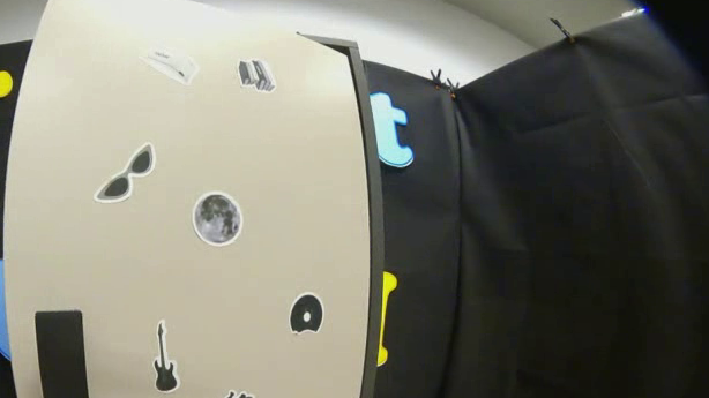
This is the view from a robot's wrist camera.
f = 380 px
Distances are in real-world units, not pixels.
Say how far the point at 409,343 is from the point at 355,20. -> approximately 4.6 feet
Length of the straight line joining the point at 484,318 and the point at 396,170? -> approximately 2.1 feet
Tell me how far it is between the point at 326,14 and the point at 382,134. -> approximately 2.0 feet
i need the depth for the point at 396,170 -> approximately 4.3 feet
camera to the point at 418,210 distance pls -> approximately 4.3 feet
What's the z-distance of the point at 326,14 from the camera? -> approximately 4.5 feet
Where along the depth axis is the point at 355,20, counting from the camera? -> approximately 4.7 feet
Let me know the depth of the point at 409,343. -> approximately 3.9 feet
